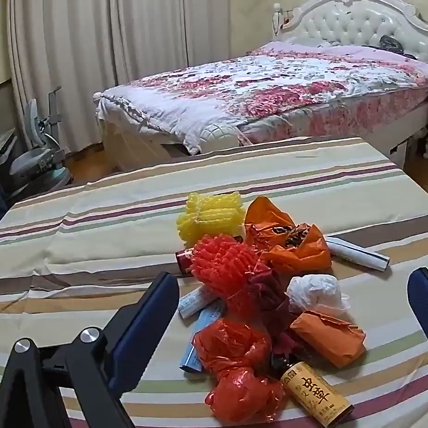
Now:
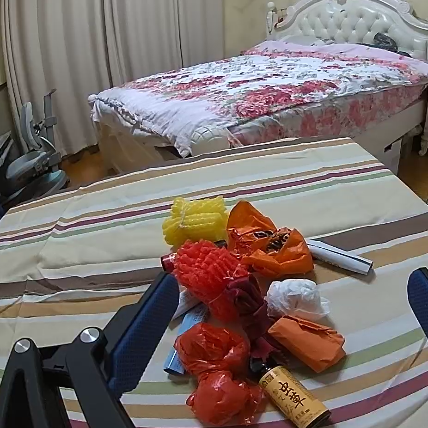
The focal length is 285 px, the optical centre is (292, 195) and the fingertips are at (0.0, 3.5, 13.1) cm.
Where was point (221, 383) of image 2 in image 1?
[243, 380]
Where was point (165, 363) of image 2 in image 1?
[181, 360]
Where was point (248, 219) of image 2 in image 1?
[266, 215]
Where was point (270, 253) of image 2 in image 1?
[289, 248]
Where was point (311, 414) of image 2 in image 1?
[335, 409]
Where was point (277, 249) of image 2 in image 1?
[296, 245]
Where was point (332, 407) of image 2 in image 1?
[355, 402]
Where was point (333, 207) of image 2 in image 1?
[348, 205]
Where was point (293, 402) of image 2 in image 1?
[317, 397]
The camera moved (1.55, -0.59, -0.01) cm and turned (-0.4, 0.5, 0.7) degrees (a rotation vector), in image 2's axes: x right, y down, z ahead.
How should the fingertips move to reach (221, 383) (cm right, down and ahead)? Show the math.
Match in image 1: (243, 380)
Lens distortion: too large to triangulate
Depth by eye ≈ 14.9 cm
Right of the camera ≈ -4.6 cm
Down from the camera ≈ 12.1 cm
Offset = (right, down, depth) - fingertips = (-4.6, 12.1, 14.9) - (0.0, 3.5, 13.1) = (-4.6, 8.6, 1.8) cm
Between the fingers? no
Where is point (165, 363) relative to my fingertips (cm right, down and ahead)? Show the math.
Match in image 1: (181, 360)
Lens distortion: too large to triangulate
Depth by eye ≈ 17.6 cm
Right of the camera ≈ -9.9 cm
Down from the camera ≈ 13.0 cm
Offset = (right, down, depth) - fingertips = (-9.9, 13.0, 17.6) - (0.0, 3.5, 13.1) = (-9.9, 9.5, 4.5) cm
Between the fingers? no
